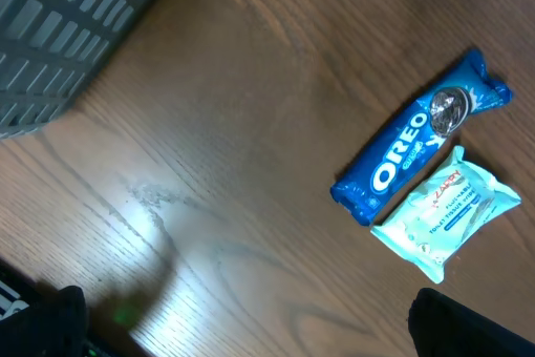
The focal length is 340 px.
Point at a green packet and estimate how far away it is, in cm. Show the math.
Location: (461, 197)
Endpoints: (404, 257), (489, 172)
Size in the image = sqrt((489 - 404)^2 + (257 - 172)^2) = 120 px
Real size: about 11.9 cm
Distance = focal length * real size / size in the image = 340 * 11.9 / 120 = 33.7 cm
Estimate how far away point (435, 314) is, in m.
0.085
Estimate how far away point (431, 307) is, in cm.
8.6
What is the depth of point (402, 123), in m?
0.332
